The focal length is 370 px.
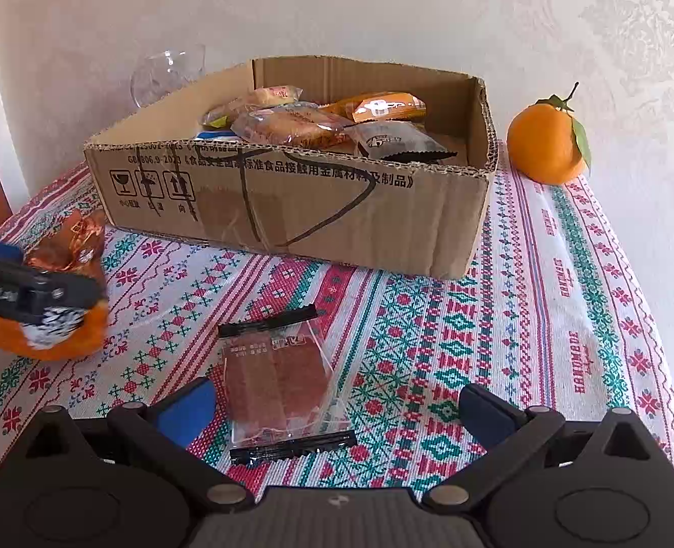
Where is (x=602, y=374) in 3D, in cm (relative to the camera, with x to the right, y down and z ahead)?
(14.0, 5.1, 15.7)

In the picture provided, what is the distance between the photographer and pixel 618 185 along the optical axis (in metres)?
0.38

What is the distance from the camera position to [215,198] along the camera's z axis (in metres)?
0.20

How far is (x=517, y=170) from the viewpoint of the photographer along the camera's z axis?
1.118 feet

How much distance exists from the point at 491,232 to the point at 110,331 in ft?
0.82

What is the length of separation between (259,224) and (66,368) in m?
0.13

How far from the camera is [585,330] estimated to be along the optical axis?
0.590ft

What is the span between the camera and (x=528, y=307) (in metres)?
0.20

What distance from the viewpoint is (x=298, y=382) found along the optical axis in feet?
0.51

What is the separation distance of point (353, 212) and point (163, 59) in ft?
1.32

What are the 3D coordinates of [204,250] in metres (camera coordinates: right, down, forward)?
(-0.083, -0.015, 0.226)

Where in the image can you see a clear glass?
[164,72]

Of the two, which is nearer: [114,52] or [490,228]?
[490,228]

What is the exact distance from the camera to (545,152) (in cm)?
29.9

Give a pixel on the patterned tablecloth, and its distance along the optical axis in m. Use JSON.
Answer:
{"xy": [528, 305], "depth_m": 0.196}

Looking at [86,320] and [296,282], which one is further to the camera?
[296,282]

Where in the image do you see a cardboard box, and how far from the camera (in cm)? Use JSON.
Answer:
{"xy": [300, 213], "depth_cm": 18.9}

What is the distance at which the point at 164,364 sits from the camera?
6.36 inches

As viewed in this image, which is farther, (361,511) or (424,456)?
(424,456)

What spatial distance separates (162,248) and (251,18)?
0.34 m
